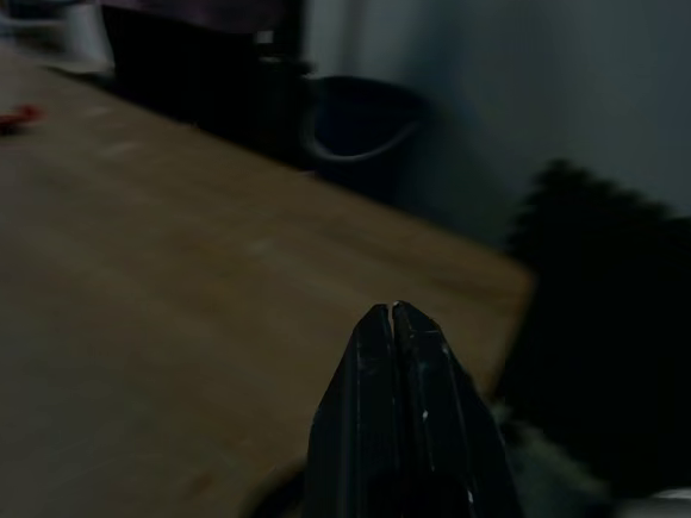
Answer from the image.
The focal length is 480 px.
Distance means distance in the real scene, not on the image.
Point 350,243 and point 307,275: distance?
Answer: ~2.3 in
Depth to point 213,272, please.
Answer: ~13.3 in
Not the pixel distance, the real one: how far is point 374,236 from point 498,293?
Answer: ~4.4 in
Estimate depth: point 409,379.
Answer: ~3.0 in
